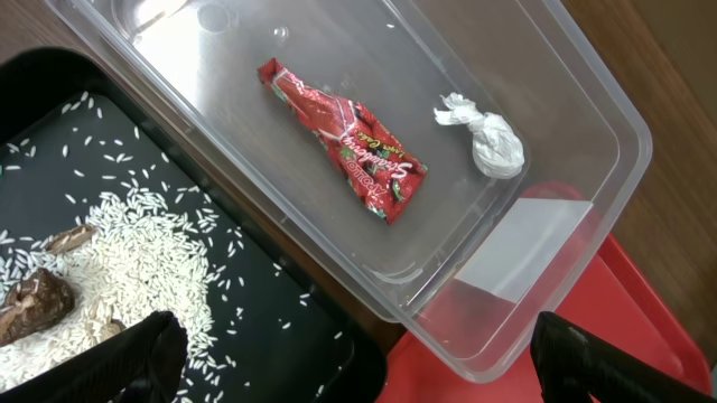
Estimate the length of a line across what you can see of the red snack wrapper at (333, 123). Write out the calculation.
True size ≈ 13.5 cm
Edges: (270, 60), (409, 200)
Size in the image = √((409 - 270)² + (200 - 60)²) = 197 px
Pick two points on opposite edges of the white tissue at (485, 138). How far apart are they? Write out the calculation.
True size ≈ 7.8 cm
Edges: (448, 96), (517, 173)
Size in the image = √((517 - 448)² + (173 - 96)²) = 103 px
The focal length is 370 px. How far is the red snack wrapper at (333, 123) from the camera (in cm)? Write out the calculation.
Distance = focal length · true size / size in the image = 370 · 13.5 / 197 = 25.4 cm
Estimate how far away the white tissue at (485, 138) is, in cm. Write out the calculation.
Distance = focal length · true size / size in the image = 370 · 7.8 / 103 = 28.0 cm
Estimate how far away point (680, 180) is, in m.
0.375
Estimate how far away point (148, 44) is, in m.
0.230
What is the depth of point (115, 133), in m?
0.220
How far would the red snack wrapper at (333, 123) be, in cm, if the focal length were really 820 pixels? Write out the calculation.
Distance = focal length · true size / size in the image = 820 · 13.5 / 197 = 56.2 cm
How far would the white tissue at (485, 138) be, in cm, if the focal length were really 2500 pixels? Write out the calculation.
Distance = focal length · true size / size in the image = 2500 · 7.8 / 103 = 189.3 cm
